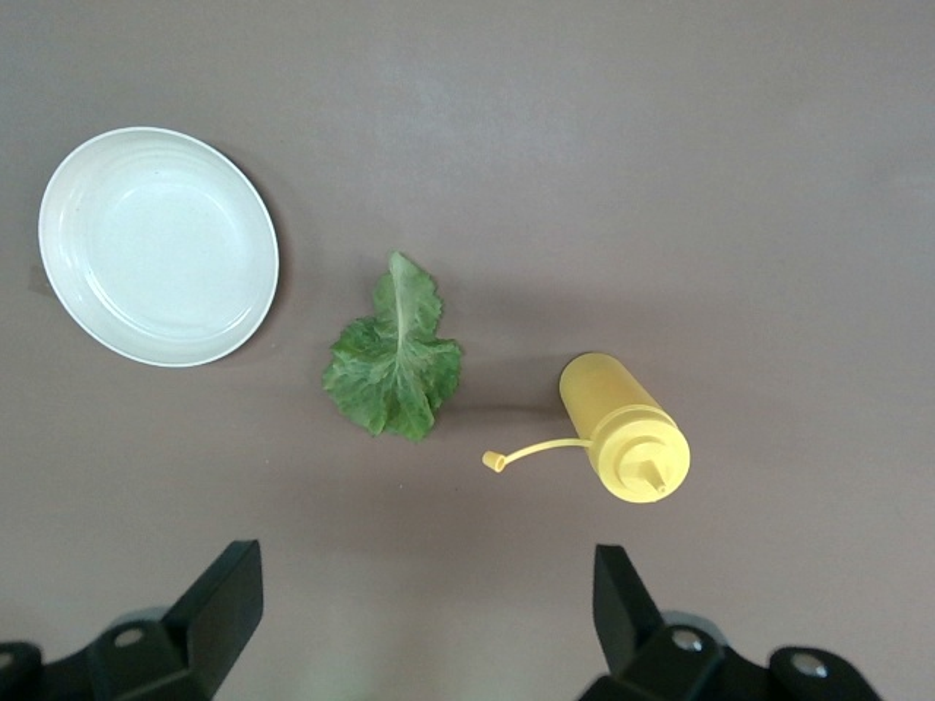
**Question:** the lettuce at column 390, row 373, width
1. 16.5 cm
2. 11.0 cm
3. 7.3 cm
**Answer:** 2. 11.0 cm

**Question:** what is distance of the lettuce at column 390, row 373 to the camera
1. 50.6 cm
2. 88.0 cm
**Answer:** 1. 50.6 cm

